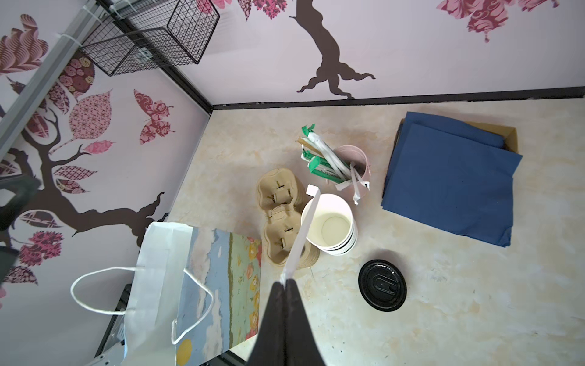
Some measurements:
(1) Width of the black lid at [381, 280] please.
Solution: I'd put it at 8.8 centimetres.
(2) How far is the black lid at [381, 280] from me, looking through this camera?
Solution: The camera is 43.5 centimetres from the black lid at [381, 280].
